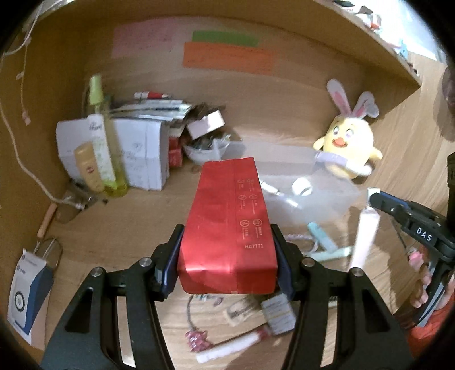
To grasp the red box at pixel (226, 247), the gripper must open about 5.2 cm.
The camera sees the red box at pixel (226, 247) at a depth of 9.1 cm.
